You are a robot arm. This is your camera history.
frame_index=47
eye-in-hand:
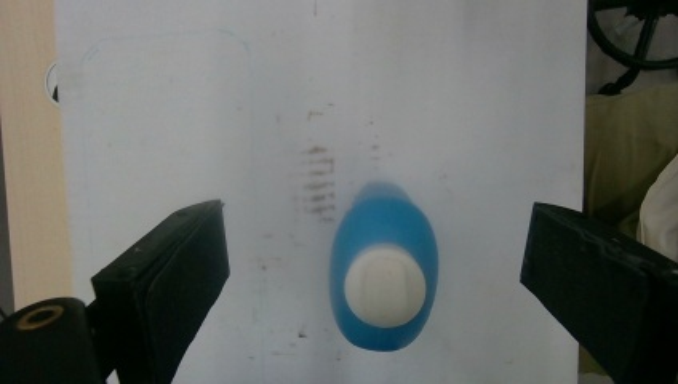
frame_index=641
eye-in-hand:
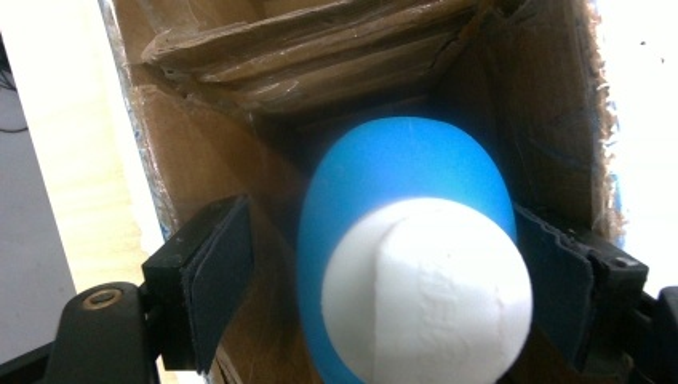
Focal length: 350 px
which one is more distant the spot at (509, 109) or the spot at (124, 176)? spot at (124, 176)
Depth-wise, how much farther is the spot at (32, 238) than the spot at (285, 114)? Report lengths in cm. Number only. 86.6
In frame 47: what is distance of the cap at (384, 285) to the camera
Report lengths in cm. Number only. 13.1
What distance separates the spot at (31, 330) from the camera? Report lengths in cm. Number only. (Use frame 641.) 106.6
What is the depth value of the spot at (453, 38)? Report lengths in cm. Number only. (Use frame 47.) 31.1
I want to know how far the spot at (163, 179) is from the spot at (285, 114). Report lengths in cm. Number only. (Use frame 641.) 10.0
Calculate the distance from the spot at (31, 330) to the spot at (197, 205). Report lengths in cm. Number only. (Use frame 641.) 140.8
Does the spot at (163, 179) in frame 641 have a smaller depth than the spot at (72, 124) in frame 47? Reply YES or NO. YES
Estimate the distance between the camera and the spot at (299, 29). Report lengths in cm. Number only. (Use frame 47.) 32.4
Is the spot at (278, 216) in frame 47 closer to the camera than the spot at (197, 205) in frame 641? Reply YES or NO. NO
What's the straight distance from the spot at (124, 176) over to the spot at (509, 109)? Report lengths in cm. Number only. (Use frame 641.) 28.4
